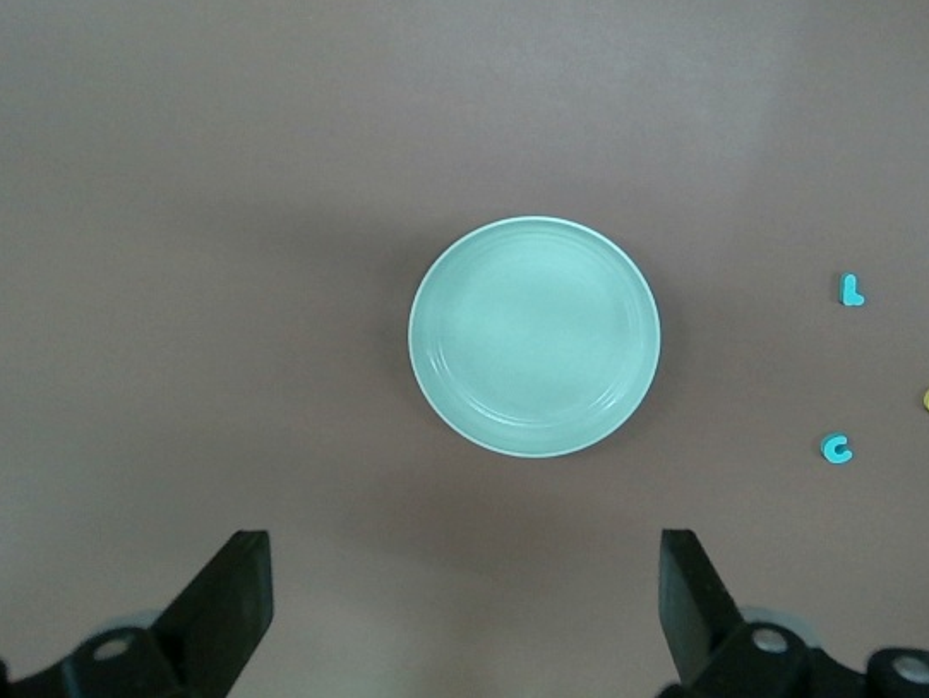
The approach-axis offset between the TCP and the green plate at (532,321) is 0.379 m.
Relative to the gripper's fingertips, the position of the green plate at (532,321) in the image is higher.
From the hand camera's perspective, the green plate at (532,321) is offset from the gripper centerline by 0.007 m up.
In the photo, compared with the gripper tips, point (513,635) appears lower.
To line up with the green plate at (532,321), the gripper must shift right.
